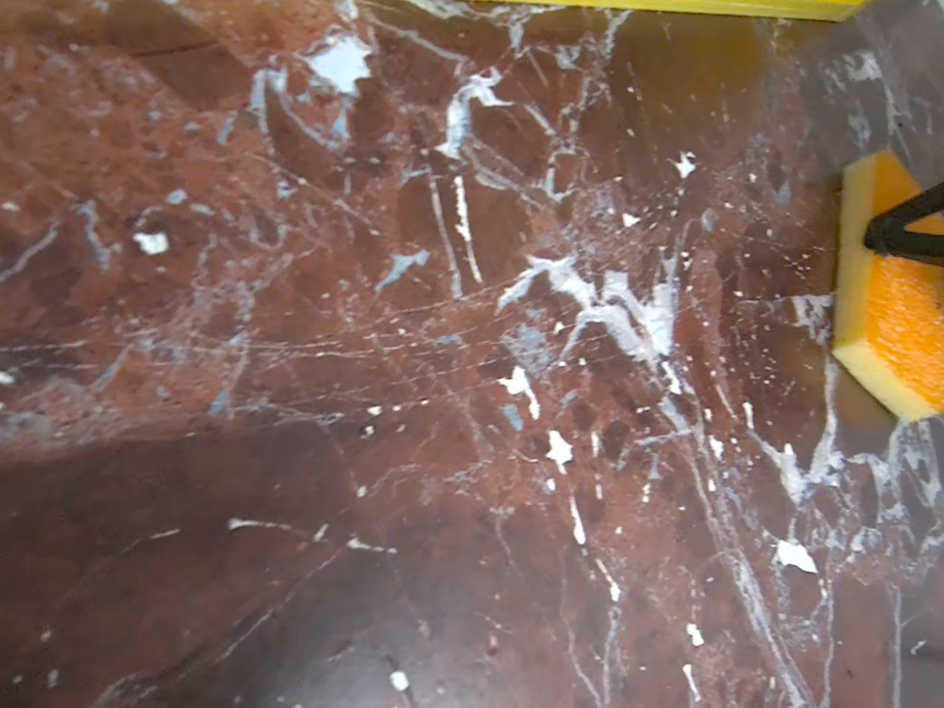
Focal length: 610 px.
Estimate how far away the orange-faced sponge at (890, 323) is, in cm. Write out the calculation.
Physical size: about 13.1 cm
Endpoints: (879, 152), (896, 417)
Size in the image = sqrt((896 - 879)^2 + (417 - 152)^2) = 266 px
Depth = focal length * physical size / size in the image = 610 * 13.1 / 266 = 30.0 cm
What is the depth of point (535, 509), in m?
0.184
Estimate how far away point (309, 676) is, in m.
0.142
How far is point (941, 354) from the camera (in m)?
0.308
